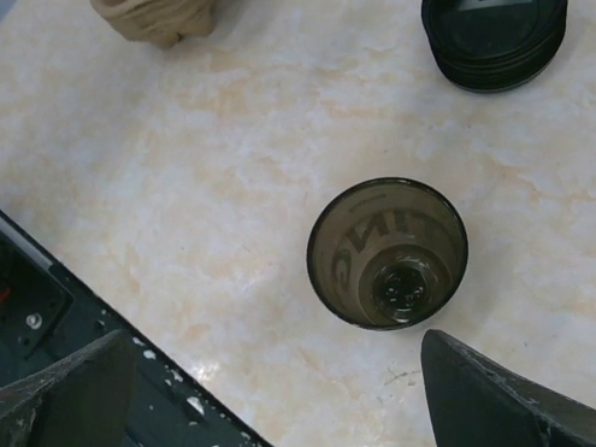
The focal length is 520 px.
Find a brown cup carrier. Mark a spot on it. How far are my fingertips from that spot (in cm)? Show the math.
Where the fingertips would meet: at (277, 340), depth ≈ 14.9 cm
Brown cup carrier: at (154, 6), depth ≈ 43.6 cm
Ahead = object depth - fingertip depth = 43.6 - 14.9 = 28.7 cm
Right of the fingertips ≈ -11.2 cm
Down from the fingertips ≈ -24.1 cm
Total distance = √(ahead² + right² + down²) = √(28.7² + (-11.2)² + (-24.1)²) = 39.1 cm
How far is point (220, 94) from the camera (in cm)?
47.8
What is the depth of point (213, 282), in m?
0.427
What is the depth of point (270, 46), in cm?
47.4
